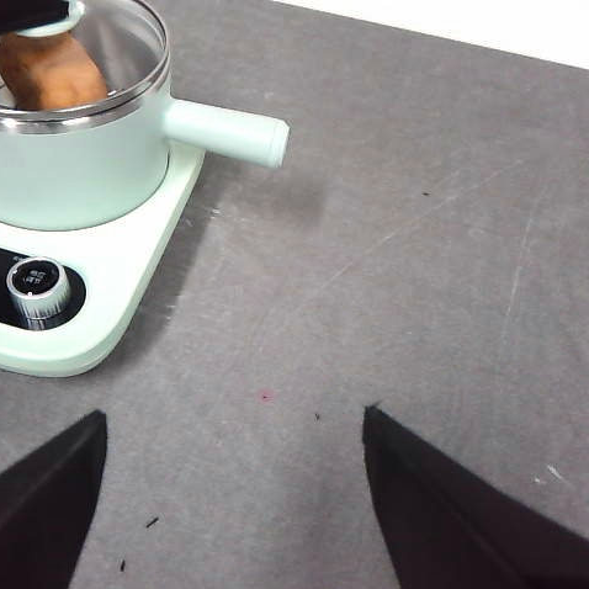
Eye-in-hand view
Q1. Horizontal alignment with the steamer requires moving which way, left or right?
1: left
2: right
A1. 1

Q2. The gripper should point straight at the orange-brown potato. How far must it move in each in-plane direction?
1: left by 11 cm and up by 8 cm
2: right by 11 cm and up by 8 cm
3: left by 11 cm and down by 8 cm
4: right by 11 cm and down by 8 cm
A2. 1

